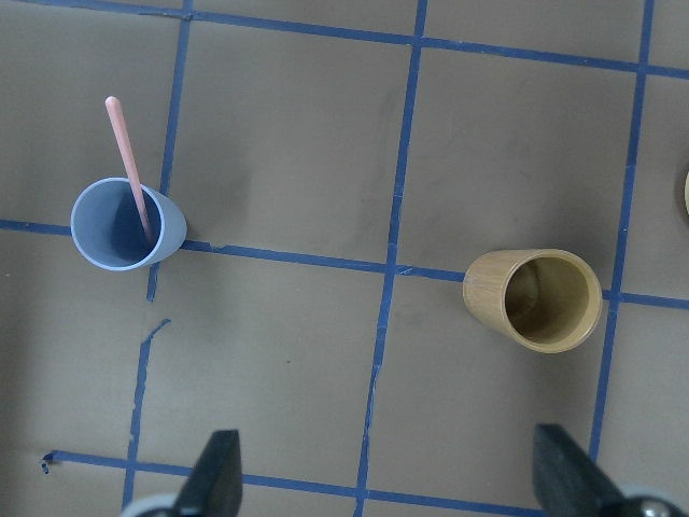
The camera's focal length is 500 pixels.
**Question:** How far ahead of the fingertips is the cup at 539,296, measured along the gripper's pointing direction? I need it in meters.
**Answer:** 0.346 m

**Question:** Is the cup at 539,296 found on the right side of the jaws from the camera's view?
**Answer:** Yes

